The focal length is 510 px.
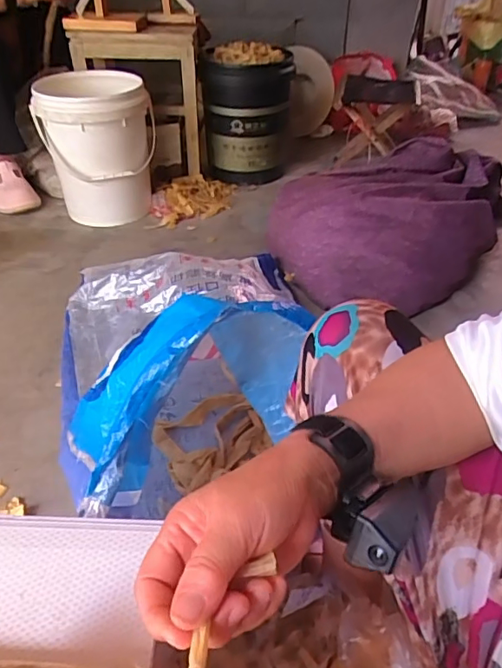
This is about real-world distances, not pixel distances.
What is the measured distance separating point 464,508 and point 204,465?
1.557 feet

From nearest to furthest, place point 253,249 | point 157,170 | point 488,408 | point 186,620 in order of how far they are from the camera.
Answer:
point 186,620, point 488,408, point 253,249, point 157,170

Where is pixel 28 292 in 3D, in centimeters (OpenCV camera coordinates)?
(-53.3, -9.9, 123.8)

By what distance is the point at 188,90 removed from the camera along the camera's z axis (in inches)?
60.97

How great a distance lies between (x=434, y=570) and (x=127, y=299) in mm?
829

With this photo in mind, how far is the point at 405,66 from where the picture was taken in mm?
2231

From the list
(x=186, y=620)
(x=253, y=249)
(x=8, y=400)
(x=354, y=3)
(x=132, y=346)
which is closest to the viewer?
(x=186, y=620)

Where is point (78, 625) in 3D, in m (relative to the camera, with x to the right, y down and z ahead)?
(-0.108, 0.182, 0.316)

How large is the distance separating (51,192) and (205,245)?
0.584m

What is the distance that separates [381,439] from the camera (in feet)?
1.094

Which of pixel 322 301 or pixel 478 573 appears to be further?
pixel 322 301

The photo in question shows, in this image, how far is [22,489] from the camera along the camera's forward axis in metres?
0.798

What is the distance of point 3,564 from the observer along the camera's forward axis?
348mm

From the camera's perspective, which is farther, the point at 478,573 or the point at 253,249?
the point at 253,249

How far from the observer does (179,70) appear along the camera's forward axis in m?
1.517

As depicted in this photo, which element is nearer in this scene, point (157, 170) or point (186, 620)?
point (186, 620)

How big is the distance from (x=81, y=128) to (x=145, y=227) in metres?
0.298

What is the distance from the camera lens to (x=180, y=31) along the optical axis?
1.471 metres

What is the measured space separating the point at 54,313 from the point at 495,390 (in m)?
1.049

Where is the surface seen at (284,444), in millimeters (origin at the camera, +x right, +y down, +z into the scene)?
(20, 66, 307)

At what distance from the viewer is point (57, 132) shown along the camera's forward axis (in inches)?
51.24

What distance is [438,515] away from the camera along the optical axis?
414 millimetres

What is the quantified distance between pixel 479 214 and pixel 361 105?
2.067ft
